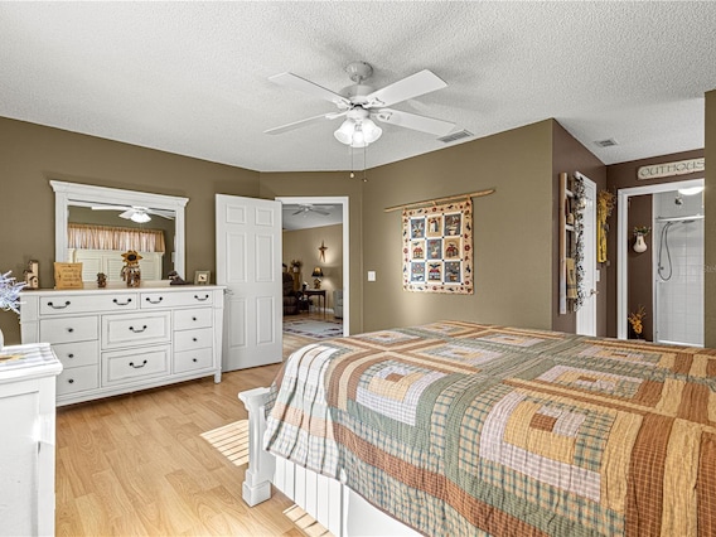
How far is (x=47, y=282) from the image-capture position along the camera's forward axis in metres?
3.30

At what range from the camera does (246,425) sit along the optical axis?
2805 mm

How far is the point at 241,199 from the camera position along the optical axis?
4.41 meters

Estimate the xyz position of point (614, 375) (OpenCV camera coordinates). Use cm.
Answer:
(92, 38, 143)

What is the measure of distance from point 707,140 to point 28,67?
4.57 metres

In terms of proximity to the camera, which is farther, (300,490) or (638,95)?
(638,95)

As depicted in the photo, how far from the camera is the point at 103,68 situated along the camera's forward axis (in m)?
2.34

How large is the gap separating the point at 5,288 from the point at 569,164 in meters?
4.08

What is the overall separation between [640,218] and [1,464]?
6266mm

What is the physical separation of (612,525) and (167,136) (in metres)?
3.99

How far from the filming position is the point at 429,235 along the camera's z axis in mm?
4222

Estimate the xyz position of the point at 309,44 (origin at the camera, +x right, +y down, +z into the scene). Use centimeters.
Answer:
(-27, -123, 213)

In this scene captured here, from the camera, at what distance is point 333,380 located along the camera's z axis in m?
1.54

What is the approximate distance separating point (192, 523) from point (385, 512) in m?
1.01

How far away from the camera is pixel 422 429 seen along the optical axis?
1.24m

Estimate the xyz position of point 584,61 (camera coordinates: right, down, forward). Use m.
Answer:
(1.35, -1.24, 2.38)

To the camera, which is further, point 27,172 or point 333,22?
point 27,172

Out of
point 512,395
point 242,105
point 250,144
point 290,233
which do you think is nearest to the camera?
point 512,395

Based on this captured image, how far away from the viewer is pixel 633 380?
1.37 metres

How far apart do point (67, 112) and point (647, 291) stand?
21.3 ft

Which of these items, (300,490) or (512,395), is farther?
(300,490)

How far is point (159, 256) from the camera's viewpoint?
157 inches

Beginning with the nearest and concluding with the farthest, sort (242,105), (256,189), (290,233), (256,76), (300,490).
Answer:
1. (300,490)
2. (256,76)
3. (242,105)
4. (256,189)
5. (290,233)
